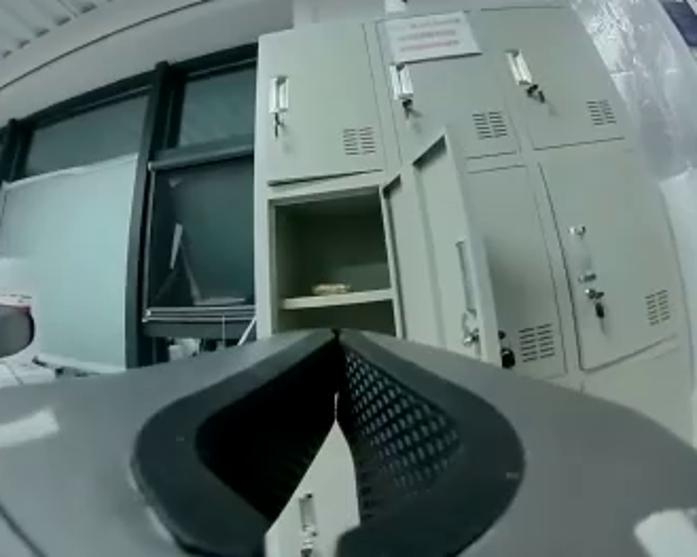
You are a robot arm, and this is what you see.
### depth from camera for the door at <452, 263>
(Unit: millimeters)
about 439 mm

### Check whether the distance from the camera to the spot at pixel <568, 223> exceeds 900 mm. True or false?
false

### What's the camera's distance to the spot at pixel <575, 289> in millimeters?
about 567 mm

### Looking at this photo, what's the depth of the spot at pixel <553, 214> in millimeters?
about 579 mm

